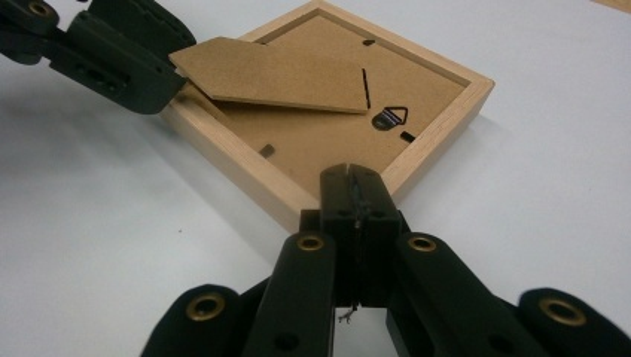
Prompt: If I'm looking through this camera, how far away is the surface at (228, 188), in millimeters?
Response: About 155 millimeters from the camera.

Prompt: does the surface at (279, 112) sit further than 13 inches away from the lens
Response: No

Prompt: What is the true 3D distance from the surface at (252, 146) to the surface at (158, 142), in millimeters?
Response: 67 millimeters or so.

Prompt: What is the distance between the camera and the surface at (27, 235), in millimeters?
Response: About 139 millimeters from the camera.

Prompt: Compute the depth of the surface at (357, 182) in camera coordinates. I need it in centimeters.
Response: I'd estimate 8.7 centimeters.

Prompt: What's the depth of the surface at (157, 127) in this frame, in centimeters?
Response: About 17.8 centimeters.

